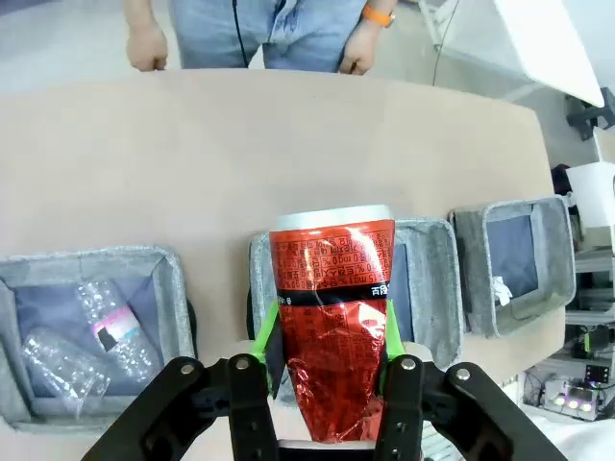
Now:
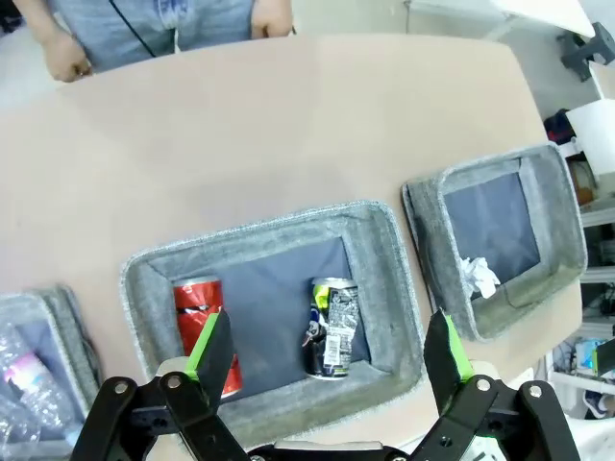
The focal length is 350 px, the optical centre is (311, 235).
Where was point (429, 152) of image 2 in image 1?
[471, 191]
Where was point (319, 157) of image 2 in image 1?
[396, 182]
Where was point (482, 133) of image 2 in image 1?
[508, 183]
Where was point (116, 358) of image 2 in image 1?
[211, 323]
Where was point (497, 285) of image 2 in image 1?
[510, 298]
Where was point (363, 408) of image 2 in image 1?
hidden
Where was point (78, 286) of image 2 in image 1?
[183, 252]
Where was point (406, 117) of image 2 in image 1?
[459, 162]
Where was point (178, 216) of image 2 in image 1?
[286, 207]
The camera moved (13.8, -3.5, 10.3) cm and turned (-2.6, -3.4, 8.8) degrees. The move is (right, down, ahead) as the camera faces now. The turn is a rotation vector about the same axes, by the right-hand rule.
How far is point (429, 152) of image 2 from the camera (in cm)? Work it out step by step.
Same point in image 1: (471, 191)
Lens distortion: too large to triangulate
Estimated depth ≈ 43.7 cm
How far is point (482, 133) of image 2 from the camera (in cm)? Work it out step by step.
Same point in image 1: (508, 183)
Lens distortion: too large to triangulate
Estimated depth ≈ 45.6 cm
